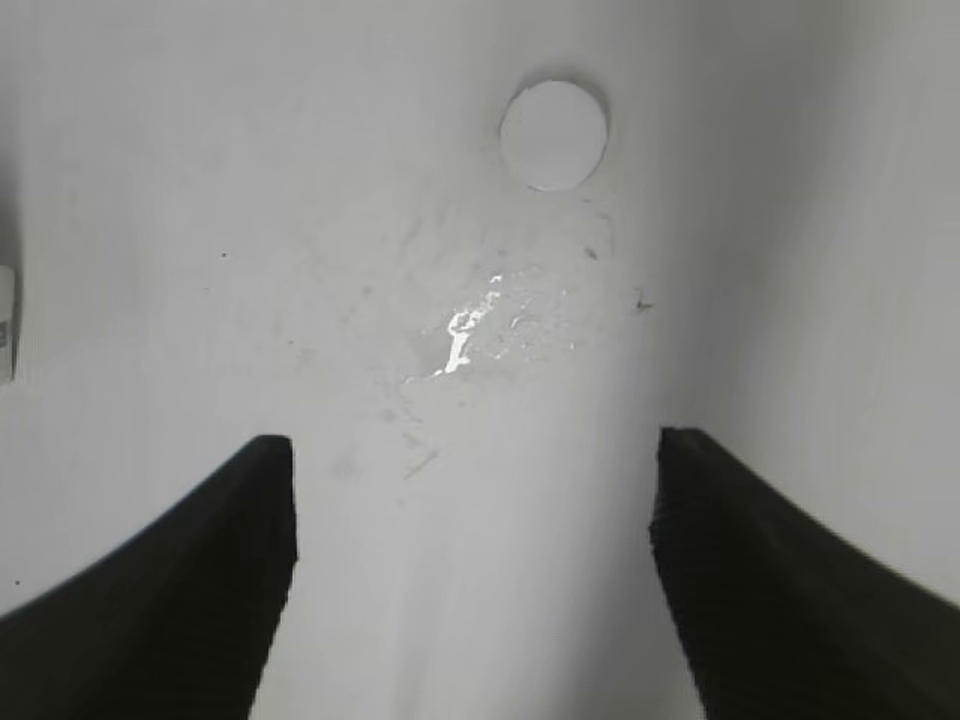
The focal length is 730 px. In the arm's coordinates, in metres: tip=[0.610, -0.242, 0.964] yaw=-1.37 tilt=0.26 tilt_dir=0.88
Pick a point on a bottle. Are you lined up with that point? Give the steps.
Bottle: pixel (8, 321)
Where the gripper would land: (541, 296)
Offset right in the picture ≈ -0.230 m
Offset up in the picture ≈ -0.015 m
Picture right, in the arm's axes = (cos(yaw), sin(yaw)) = (cos(-1.37), sin(-1.37)) = (0.199, -0.980)
Picture up, in the arm's axes = (-sin(yaw), cos(yaw)) = (0.980, 0.199)
Move = offset right × picture right + offset up × picture up = -0.230 × (0.199, -0.980) + (-0.015) × (0.980, 0.199) = (-0.060, 0.222) m
Goal = tip + move = (0.610, -0.242) + (-0.060, 0.222) = (0.550, -0.020) m
Distance to move = √((-0.060)² + 0.222²) = 0.230 m
Lined up (within 0.02 m)? 0.230 ≥ 0.02, so no
